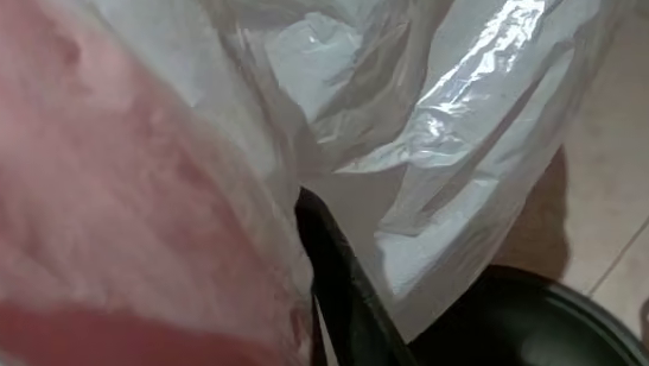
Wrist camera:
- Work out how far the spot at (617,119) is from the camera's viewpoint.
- 84.4 centimeters from the camera.
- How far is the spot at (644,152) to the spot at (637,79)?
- Close to 8.5 centimeters.
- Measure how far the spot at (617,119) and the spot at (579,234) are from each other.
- The distance is about 13.3 centimeters.
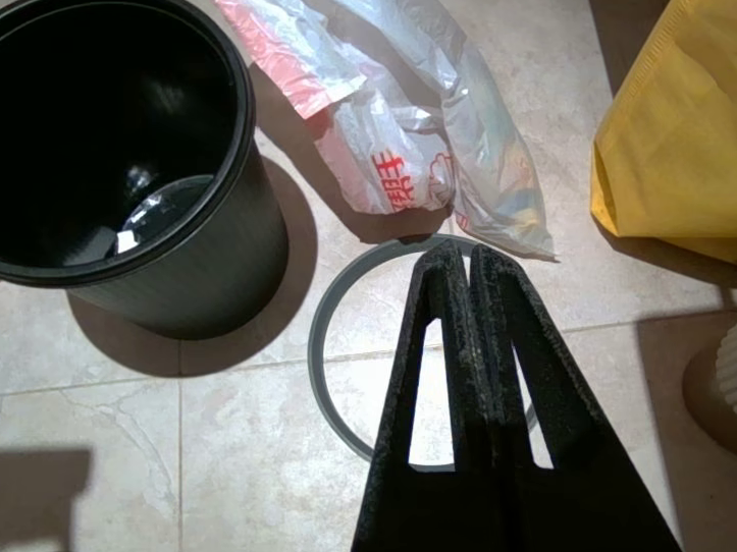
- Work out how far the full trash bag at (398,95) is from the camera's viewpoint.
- 60.2 centimeters from the camera.
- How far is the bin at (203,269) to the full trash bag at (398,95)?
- Close to 23.7 centimeters.
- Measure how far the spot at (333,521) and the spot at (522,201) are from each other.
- The distance is about 37.2 centimeters.
